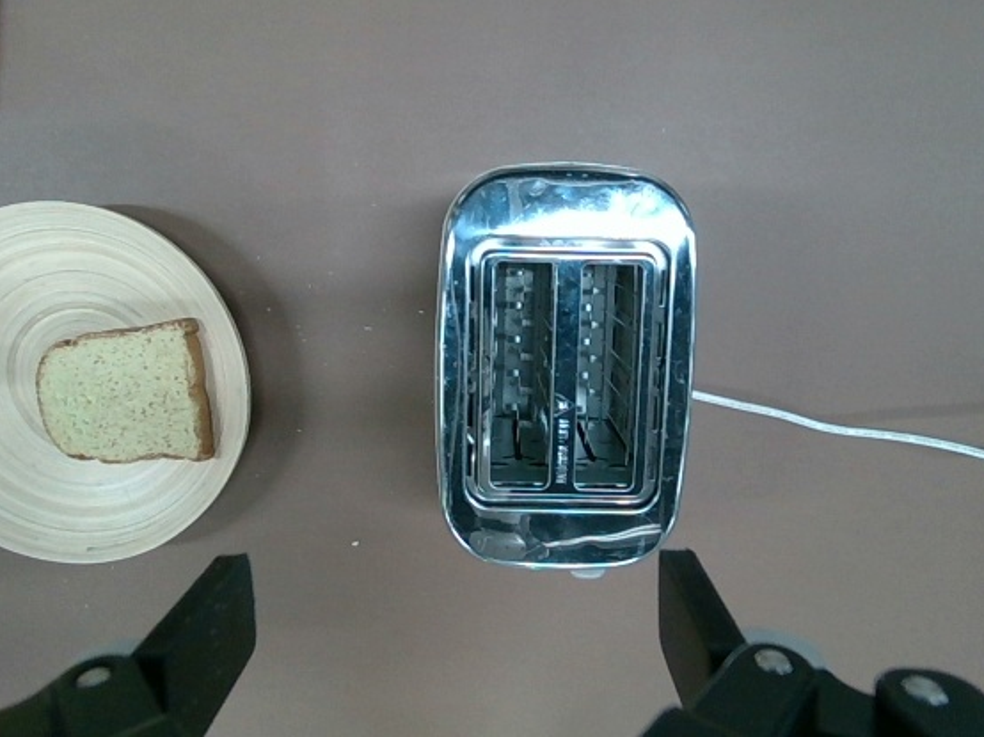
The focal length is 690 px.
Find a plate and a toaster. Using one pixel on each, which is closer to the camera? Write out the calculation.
Plate: pixel (34, 260), depth ≈ 56.3 cm
Toaster: pixel (567, 364), depth ≈ 41.4 cm
Compare the depths: 41.4 < 56.3
Closer: toaster
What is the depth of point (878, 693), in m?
0.099
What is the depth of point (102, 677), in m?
0.103
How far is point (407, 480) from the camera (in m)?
0.610
